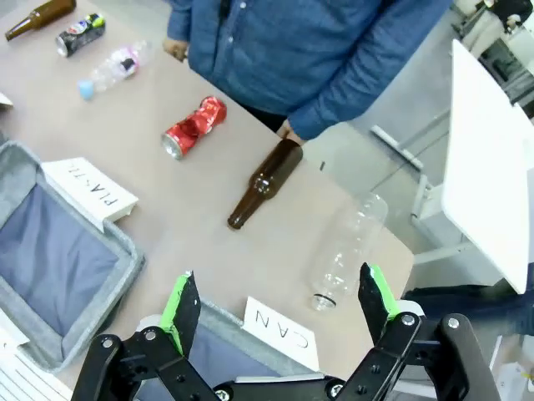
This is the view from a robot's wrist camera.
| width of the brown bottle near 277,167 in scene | 0.05 metres |
